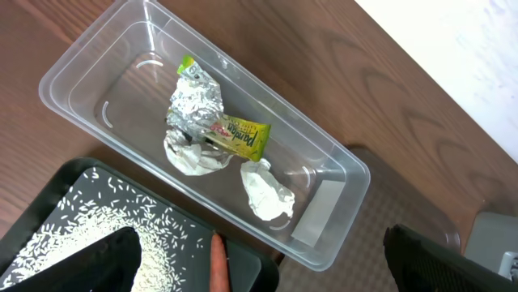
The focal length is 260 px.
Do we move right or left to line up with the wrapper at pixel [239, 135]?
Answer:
Left.
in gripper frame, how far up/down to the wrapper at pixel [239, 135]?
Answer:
0.057 m down.
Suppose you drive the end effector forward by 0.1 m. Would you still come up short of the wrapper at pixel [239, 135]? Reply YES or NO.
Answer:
YES.
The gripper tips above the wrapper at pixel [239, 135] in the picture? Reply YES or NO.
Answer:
NO.
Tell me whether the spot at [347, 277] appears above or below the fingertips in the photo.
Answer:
Below.
